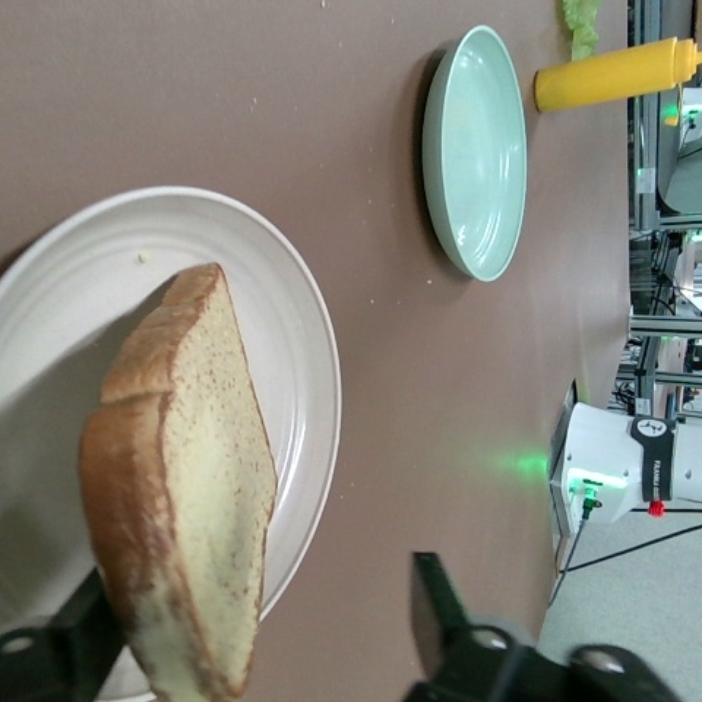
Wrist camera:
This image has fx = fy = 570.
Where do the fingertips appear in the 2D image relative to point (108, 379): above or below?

In the 2D image, the fingertips are below point (108, 379).

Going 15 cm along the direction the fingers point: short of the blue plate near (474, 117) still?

yep

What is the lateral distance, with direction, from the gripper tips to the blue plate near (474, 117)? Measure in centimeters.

That's 15.2 cm to the right.

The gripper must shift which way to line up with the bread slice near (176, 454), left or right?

My answer: left.

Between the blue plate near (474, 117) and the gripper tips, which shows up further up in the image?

The blue plate near (474, 117) is further up in the image.

